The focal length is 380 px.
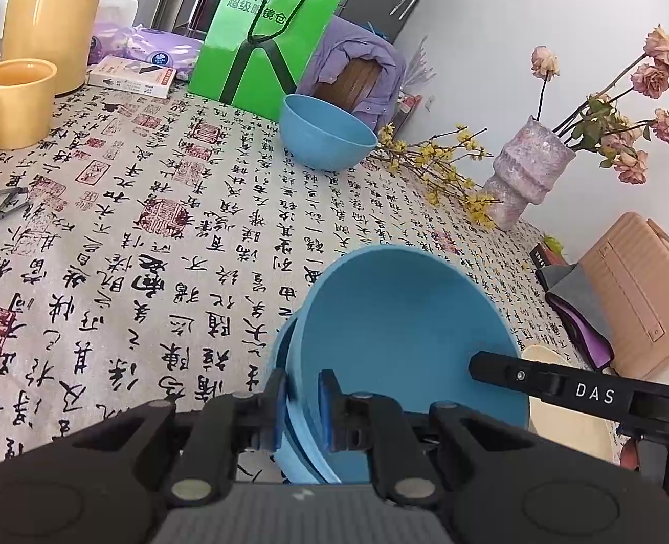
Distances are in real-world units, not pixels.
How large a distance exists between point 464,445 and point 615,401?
10.1 cm

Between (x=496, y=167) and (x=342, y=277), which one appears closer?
(x=342, y=277)

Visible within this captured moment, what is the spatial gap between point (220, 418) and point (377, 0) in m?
3.18

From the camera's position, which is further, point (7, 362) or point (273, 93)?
point (273, 93)

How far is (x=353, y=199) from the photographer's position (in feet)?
1.68

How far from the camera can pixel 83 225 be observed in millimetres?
266

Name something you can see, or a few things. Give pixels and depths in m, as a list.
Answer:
- nested blue bowls [404, 332]: 0.222 m

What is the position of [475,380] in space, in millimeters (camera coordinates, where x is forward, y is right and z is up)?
(209, 84, -63)

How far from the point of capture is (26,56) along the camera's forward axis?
0.30 metres

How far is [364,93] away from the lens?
1.15m

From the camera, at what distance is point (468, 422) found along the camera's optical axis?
0.280ft

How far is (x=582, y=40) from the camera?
0.96 m

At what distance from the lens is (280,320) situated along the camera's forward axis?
11.83 inches

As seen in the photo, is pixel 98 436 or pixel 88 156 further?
pixel 88 156

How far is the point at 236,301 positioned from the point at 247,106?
0.41m

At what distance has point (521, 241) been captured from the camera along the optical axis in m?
0.78

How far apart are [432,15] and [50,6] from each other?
2552mm

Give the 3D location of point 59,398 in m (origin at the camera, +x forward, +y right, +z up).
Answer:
(0.171, -0.159, -0.073)
